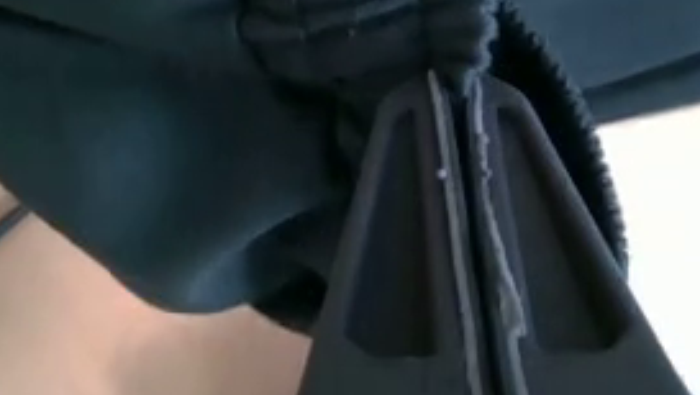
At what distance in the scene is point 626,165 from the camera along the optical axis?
1314 millimetres

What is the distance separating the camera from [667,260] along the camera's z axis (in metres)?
1.300

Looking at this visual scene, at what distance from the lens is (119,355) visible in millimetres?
1154

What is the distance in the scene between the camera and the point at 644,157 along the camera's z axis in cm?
133.0
